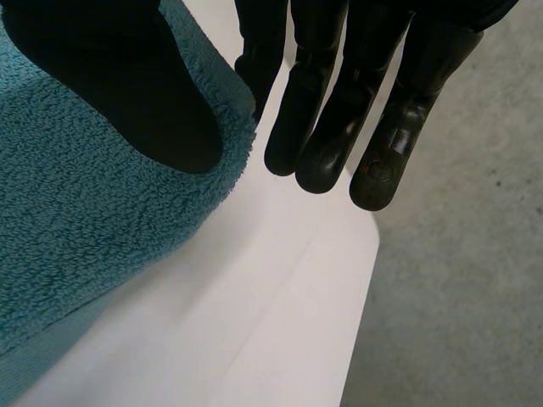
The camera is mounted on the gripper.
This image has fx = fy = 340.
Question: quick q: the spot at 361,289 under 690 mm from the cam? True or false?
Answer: True

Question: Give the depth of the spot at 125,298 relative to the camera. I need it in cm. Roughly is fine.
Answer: ~19 cm

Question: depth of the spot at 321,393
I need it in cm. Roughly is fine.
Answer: ~31 cm

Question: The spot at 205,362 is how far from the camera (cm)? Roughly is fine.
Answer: ~22 cm

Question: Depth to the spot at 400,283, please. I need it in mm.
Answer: ~674 mm

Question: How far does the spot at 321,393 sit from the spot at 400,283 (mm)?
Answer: ~428 mm

